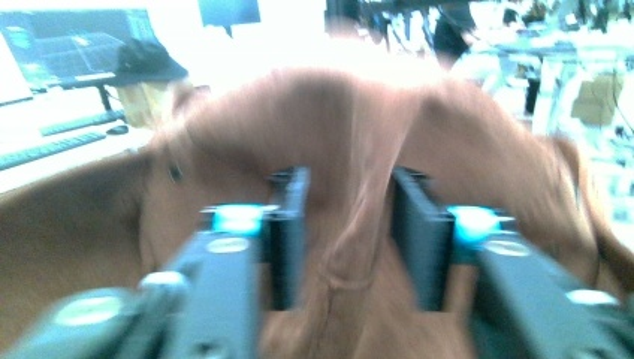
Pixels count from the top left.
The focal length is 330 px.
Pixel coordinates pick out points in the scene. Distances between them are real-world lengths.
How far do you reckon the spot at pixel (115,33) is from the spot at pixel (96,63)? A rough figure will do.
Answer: 0.16 m
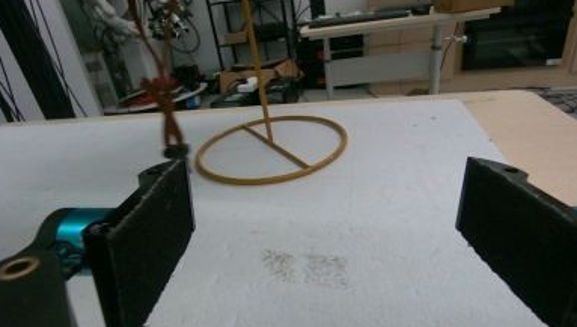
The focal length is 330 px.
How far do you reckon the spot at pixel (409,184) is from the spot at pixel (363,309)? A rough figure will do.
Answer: 0.12 m
